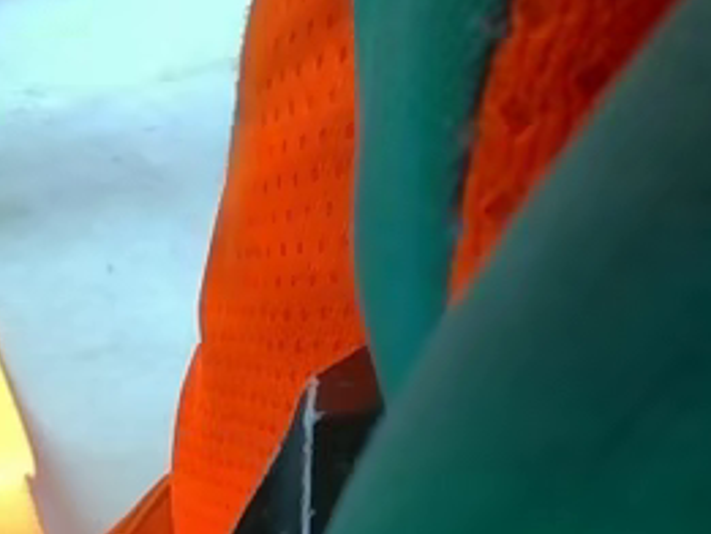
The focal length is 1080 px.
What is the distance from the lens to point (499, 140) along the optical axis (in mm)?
70

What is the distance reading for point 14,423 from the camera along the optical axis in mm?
272

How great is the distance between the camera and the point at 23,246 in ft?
1.113

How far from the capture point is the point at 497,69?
69 mm

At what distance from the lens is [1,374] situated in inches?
11.40
